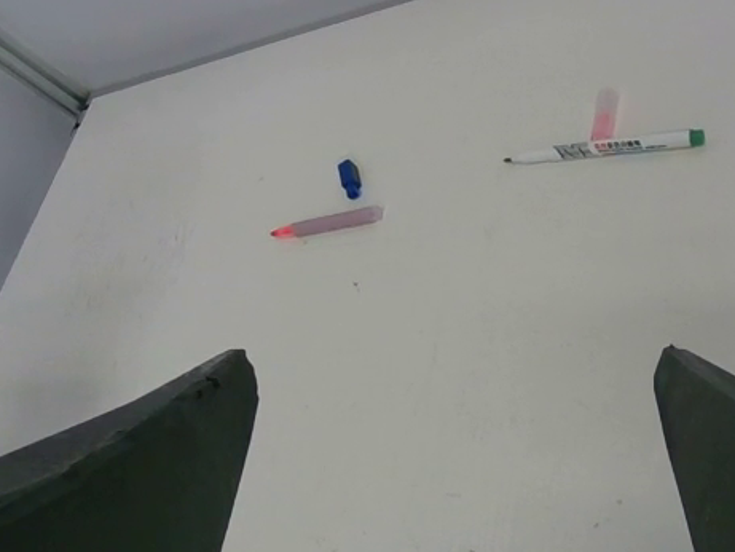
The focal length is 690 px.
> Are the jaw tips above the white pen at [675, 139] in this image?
No
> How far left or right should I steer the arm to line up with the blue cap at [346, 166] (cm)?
Left 9.1 centimetres
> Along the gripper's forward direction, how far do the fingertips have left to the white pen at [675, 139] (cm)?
Around 25.5 centimetres
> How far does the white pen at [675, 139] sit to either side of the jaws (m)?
Right 0.131 metres
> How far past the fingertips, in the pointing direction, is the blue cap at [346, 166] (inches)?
Around 13.1 inches
